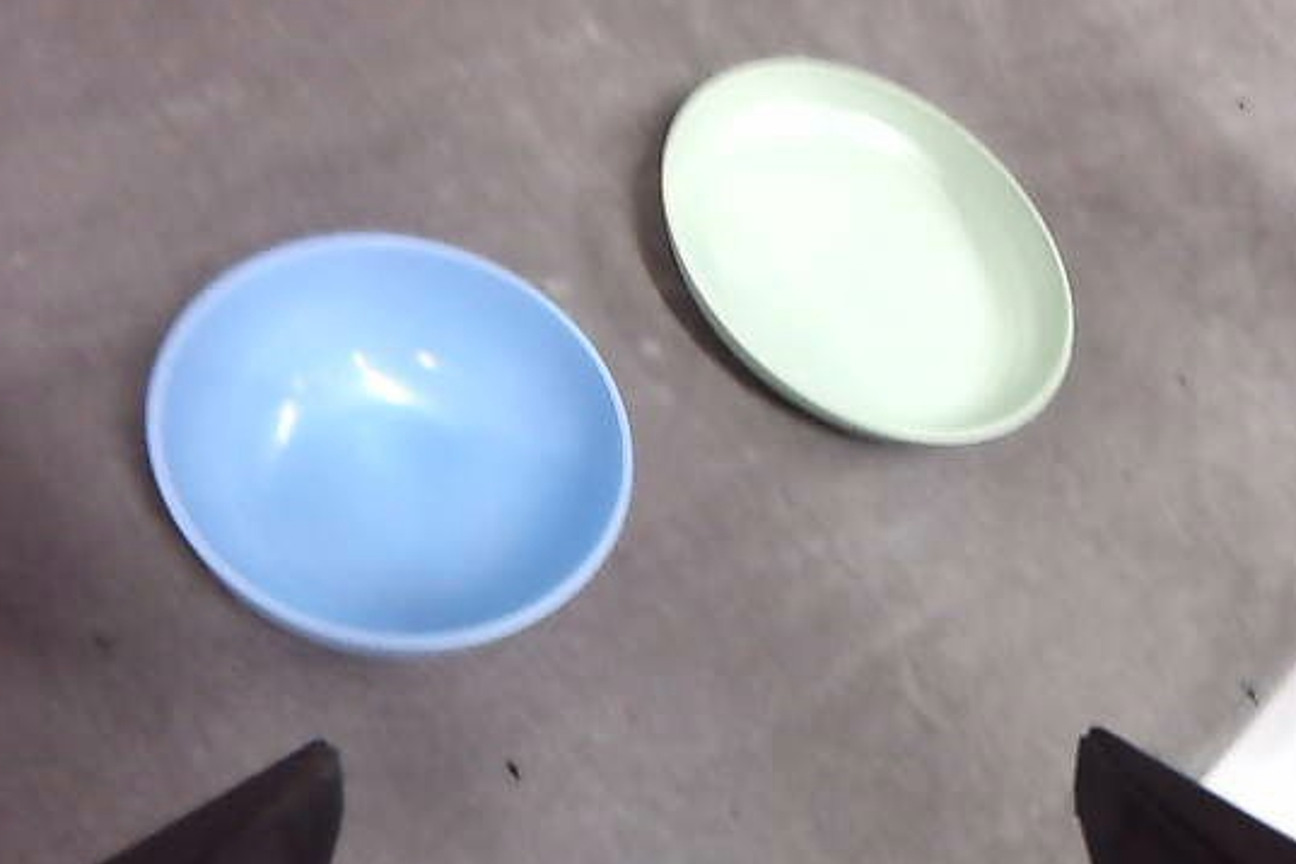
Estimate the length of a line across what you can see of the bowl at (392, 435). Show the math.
Real span ≈ 13.7 cm
Edge pixels: (146, 442), (631, 442)
Apparent span = 631 - 146 = 485 px
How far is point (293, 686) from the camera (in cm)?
33.2
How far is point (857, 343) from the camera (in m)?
0.48
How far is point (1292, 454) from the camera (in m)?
0.56
